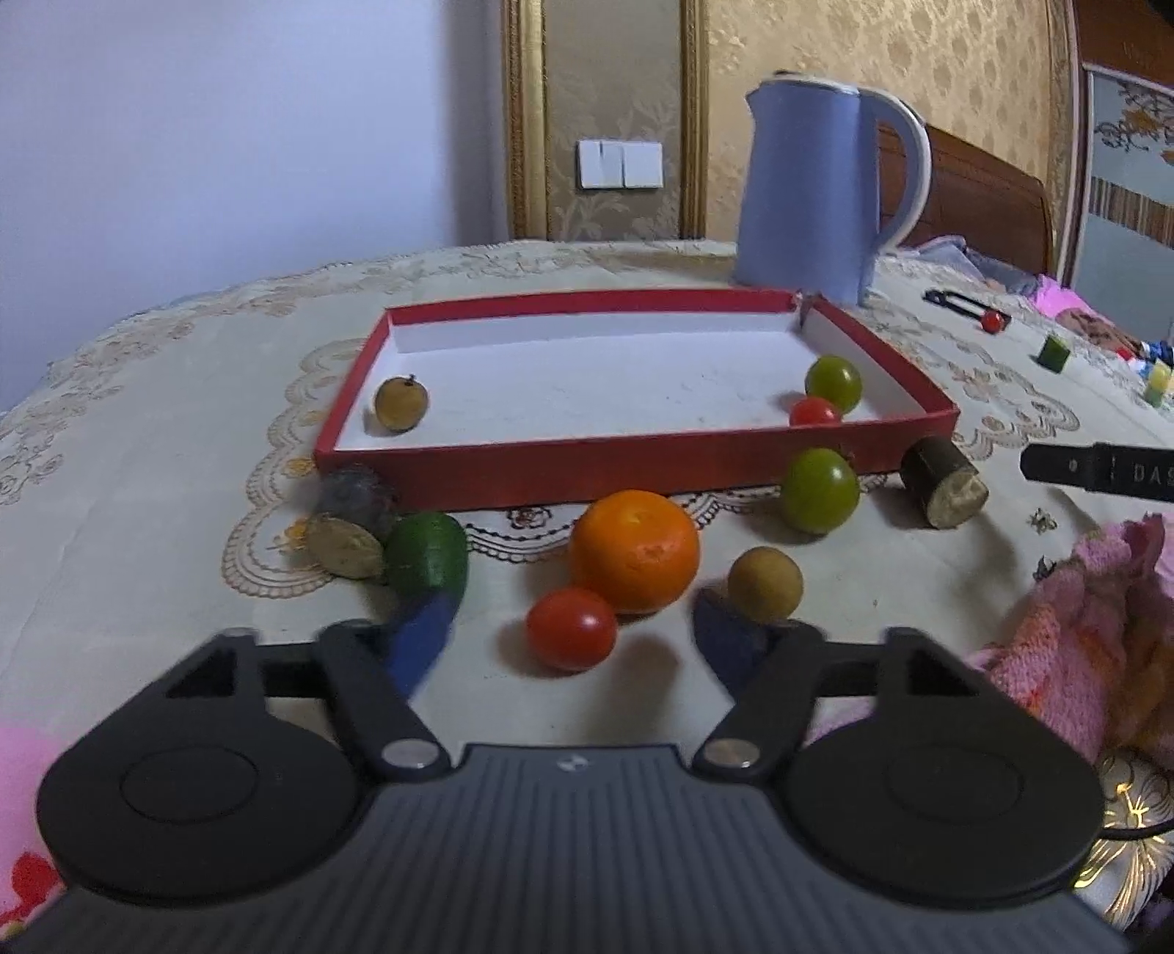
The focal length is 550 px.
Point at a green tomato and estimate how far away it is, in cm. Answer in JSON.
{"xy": [821, 492], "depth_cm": 19.5}
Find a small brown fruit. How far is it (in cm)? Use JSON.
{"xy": [401, 398], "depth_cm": 26.0}
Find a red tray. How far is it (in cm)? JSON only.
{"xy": [564, 395], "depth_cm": 30.1}
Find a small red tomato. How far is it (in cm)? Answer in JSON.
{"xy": [572, 624], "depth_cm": 15.1}
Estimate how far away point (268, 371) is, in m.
0.35
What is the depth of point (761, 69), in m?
0.91
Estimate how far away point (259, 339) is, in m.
0.41
